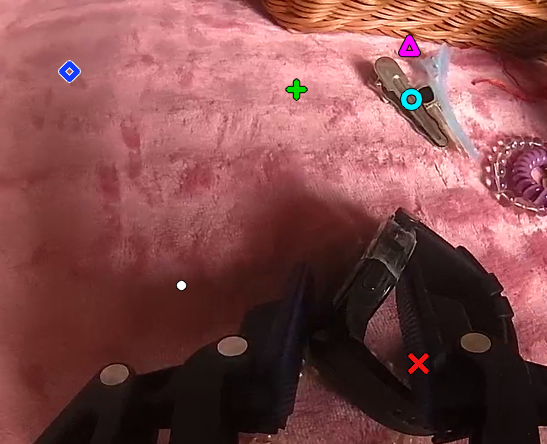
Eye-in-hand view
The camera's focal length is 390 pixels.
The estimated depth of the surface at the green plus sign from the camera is 0.18 m.
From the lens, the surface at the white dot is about 0.13 m away.
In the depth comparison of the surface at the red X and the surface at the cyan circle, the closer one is the surface at the red X.
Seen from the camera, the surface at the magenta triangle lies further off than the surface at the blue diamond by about 0.03 m.
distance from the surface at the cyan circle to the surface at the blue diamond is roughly 0.18 m
